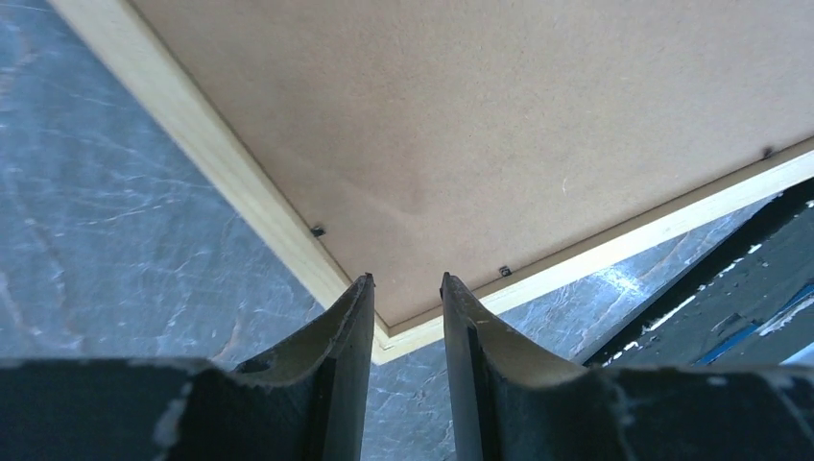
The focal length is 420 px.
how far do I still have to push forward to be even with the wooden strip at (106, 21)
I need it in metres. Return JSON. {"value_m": 0.041}
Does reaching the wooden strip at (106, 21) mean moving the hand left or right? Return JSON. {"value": "left"}
